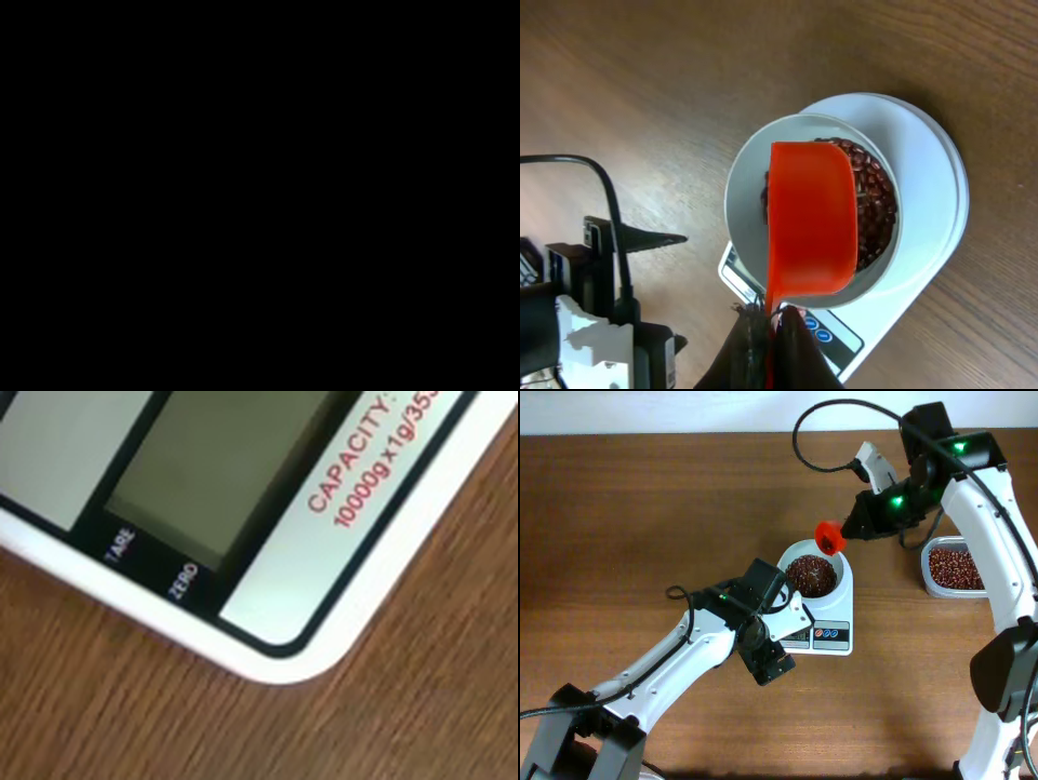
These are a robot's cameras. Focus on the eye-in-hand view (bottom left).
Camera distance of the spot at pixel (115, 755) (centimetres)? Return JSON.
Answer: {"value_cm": 15.4}
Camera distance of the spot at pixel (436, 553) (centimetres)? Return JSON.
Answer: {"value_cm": 14.1}
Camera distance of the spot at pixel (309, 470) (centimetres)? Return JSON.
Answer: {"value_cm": 12.2}
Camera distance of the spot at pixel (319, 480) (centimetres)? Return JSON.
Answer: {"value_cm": 12.3}
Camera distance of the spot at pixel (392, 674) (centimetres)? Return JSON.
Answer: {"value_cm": 14.7}
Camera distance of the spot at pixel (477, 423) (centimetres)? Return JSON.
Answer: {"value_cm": 12.2}
